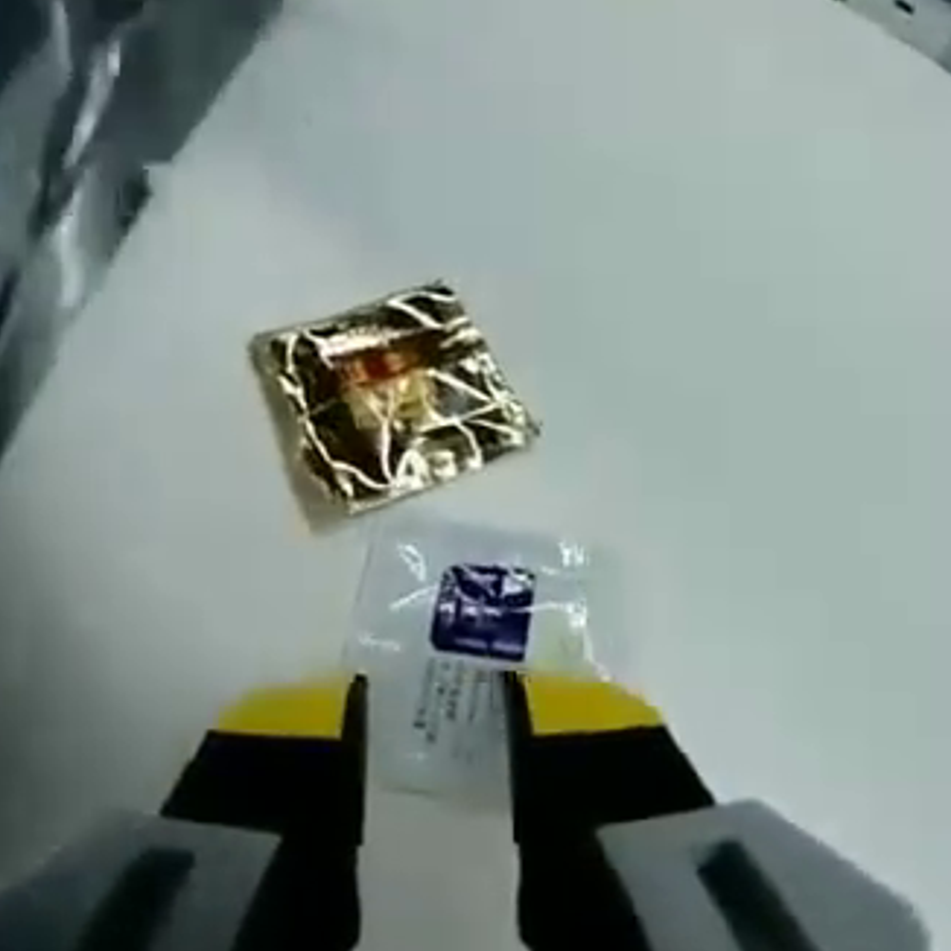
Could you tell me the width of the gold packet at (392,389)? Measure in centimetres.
Approx. 6.0 cm

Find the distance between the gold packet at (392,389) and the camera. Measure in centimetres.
Approx. 16.7 cm

